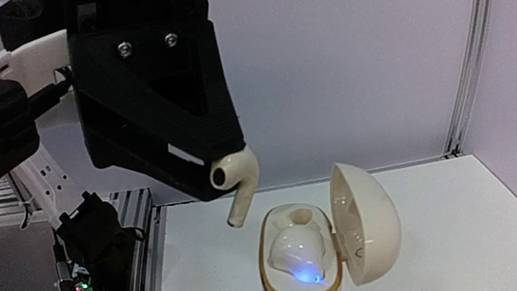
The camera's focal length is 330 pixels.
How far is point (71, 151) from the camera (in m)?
0.567
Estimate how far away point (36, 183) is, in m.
0.328
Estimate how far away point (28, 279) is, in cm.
42.2
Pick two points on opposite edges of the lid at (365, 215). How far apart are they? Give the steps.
Physical span ≈ 3.1 cm
Endpoints: (355, 167), (378, 277)
Apparent span = √((378 − 355)² + (277 − 167)²) = 112 px
